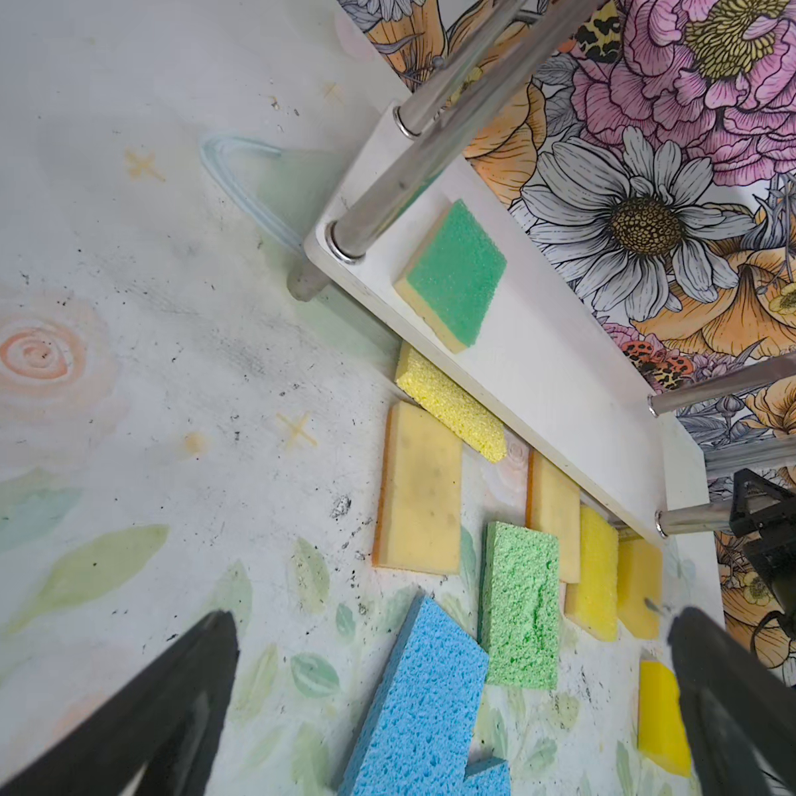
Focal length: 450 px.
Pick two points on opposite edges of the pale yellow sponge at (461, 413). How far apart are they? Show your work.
True size ≈ 12.4 cm
Edge pixels: (398, 361), (506, 450)
Apparent size = √((506 - 398)² + (450 - 361)²) = 140 px
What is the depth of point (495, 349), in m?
0.389
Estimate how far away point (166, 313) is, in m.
0.271
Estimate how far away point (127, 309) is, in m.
0.257
